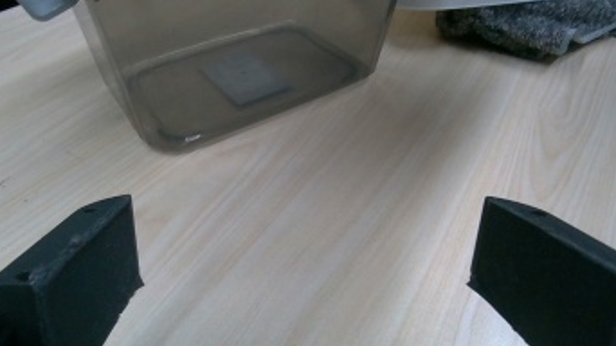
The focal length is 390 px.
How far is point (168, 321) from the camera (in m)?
0.178
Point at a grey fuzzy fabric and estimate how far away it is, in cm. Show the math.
Pixel: (535, 29)
Edges: (538, 3), (545, 57)
Span in the image = √((545 − 538)² + (57 − 3)²) = 54 px
True span ≈ 4.7 cm
Depth = focal length × true span ÷ span in the image = 390 × 4.7 ÷ 54 = 33.9 cm
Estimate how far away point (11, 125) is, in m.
0.284
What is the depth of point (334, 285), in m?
0.189
